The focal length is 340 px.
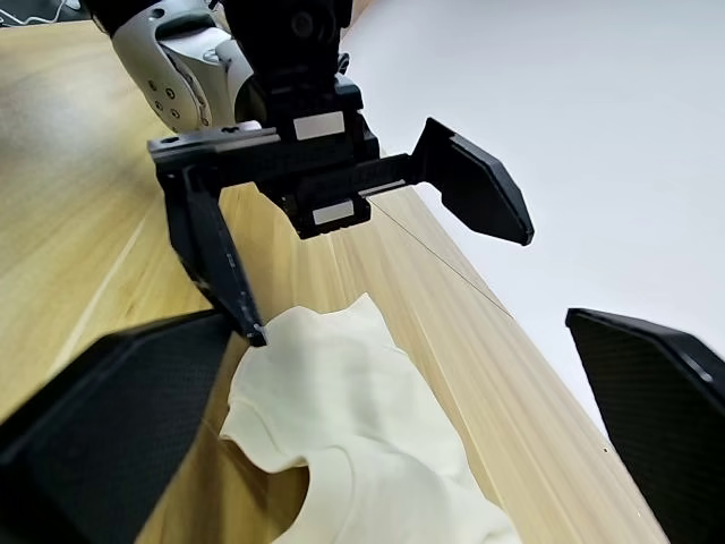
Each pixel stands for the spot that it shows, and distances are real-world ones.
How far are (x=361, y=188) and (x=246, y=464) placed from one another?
0.476 feet

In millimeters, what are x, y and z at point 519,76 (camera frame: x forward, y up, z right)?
(845, 527, 368)

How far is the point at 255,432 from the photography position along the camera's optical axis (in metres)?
0.170

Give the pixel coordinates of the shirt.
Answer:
[341,397]

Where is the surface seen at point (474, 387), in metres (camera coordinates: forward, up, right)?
(0.380, -0.105, 0.116)

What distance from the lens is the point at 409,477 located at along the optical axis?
0.605 feet

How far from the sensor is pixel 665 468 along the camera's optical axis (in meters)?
0.062

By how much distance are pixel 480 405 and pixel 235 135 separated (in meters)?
0.333

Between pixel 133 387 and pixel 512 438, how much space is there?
0.373 m

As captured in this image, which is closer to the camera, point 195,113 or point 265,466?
point 265,466

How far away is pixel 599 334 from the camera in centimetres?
8.3

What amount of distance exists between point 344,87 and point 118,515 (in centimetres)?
15.6

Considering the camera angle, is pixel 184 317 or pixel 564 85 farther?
pixel 564 85

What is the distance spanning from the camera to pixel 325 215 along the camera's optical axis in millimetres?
167

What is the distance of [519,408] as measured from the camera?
16.27 inches

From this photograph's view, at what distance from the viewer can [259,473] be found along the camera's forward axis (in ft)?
0.551

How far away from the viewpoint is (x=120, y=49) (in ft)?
0.679

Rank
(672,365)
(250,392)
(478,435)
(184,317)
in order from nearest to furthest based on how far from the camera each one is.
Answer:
(672,365), (184,317), (250,392), (478,435)
